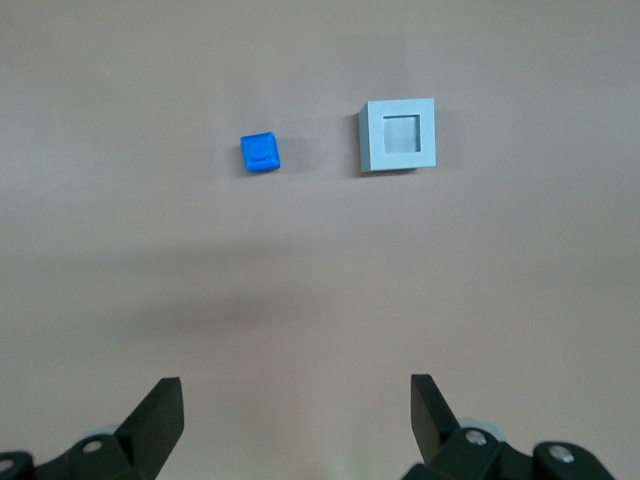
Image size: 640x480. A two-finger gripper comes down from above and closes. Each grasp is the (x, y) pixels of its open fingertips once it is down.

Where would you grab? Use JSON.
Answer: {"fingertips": [[236, 156], [285, 149]]}

